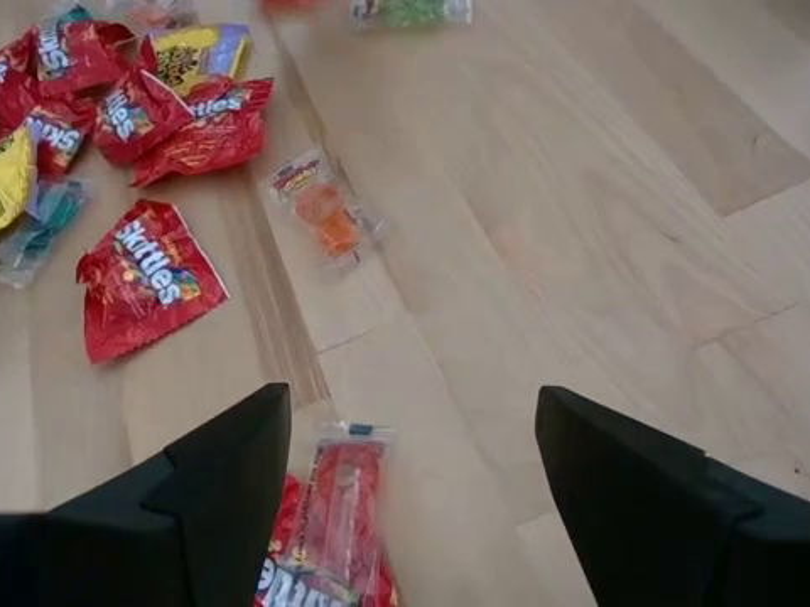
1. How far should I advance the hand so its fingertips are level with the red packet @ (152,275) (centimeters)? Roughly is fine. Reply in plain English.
I'd say 16 cm.
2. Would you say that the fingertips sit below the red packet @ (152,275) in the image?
Yes.
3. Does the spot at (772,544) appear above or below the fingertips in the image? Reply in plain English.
In the image, the spot at (772,544) is below the fingertips.
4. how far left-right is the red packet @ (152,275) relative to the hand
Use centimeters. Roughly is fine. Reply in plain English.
12 cm to the left.
